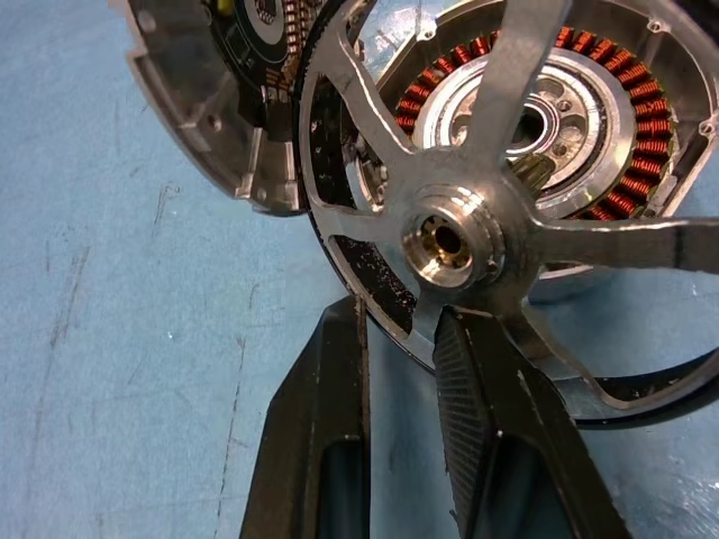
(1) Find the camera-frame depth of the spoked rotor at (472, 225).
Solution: Estimated at 7.6 cm.
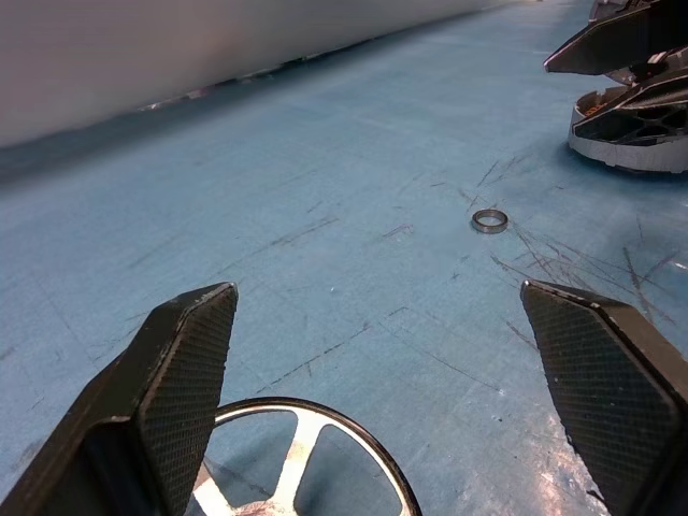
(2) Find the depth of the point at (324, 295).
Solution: Estimated at 21.8 cm.
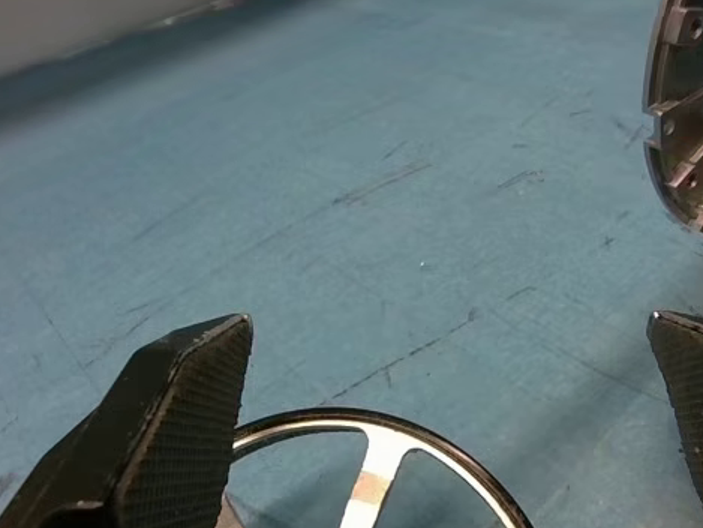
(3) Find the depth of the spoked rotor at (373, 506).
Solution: Estimated at 10.3 cm.
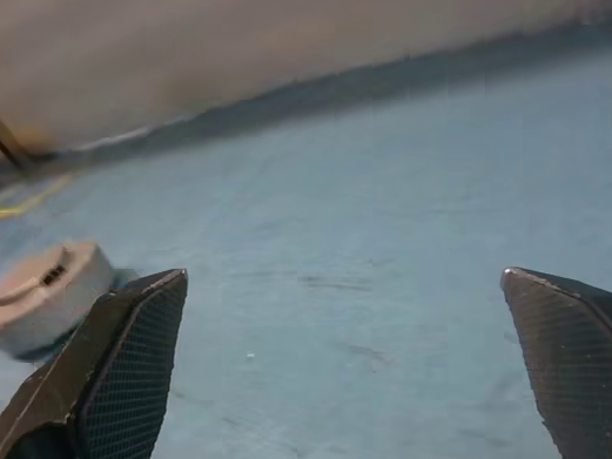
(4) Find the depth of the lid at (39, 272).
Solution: Estimated at 33.1 cm.
